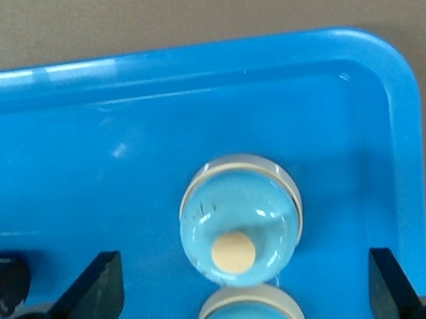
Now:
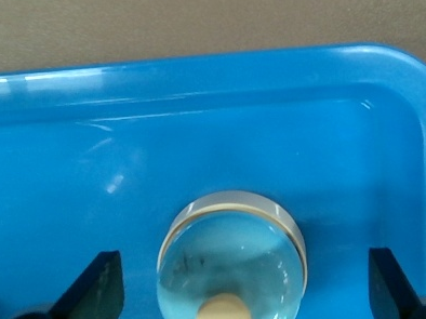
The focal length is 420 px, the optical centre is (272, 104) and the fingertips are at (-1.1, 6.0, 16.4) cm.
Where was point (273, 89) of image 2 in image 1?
[266, 67]
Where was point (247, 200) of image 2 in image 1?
[251, 161]
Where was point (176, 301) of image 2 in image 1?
[196, 240]
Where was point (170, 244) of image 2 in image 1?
[189, 197]
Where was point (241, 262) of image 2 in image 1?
[247, 209]
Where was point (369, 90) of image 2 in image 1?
[346, 66]
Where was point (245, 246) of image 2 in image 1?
[251, 197]
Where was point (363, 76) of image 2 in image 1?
[339, 54]
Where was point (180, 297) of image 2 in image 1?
[198, 237]
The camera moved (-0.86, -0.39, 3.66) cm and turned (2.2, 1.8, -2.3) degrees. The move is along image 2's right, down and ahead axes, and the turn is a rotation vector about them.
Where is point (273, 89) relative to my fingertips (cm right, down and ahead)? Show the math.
Same point in image 1: (266, 67)
Lens distortion: small
Without the rotation = (266, 67) rotated by (-2.2, -1.8, 2.3) degrees = (254, 83)
Parallax in x = 254 - 273 = -19 px
Pixels from centre = 254 - 272 = -18 px
Depth = (focal length * move right - pixels from centre * move ahead) / parallax = (420 * (-0.86) - (-18) * 3.66) / (-19) = (-361.2 - (-65.88)) / (-19) = -295.32 / (-19) = 15.5 cm
Right of the camera = (x - centre x) * depth / focal length = (273 - 272) * 15.5 / 420 = 0.0 cm
Down from the camera = (y - centre y) * depth / focal length = (89 - 104) * 15.5 / 420 = -0.6 cm
Offset = (right, down, depth) - fingertips = (0.0, -0.6, 15.5) - (-1.1, 6.0, 16.4) = (1.1, -6.6, -0.9) cm
Would closing now pinch that exact spot? no
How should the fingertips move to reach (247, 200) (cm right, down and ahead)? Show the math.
Same point in image 1: (251, 161)
Lens distortion: small
Without the rotation = (251, 161) rotated by (-2.2, -1.8, 2.3) degrees = (235, 176)
Parallax in y = 176 - 200 = -24 px
Pixels from centre = 176 - 104 = 72 px
Depth = (focal length * move down - pixels from centre * move ahead) / parallax = (420 * (-0.39) - 72 * 3.66) / (-24) = (-163.8 - 263.52) / (-24) = -427.32 / (-24) = 17.8 cm
Right of the camera = (x - centre x) * depth / focal length = (247 - 272) * 17.8 / 420 = -1.1 cm
Down from the camera = (y - centre y) * depth / focal length = (200 - 104) * 17.8 / 420 = 4.1 cm
Offset = (right, down, depth) - fingertips = (-1.1, 4.1, 17.8) - (-1.1, 6.0, 16.4) = (0.0, -1.9, 1.4) cm
Would closing now pinch that exact spot? no
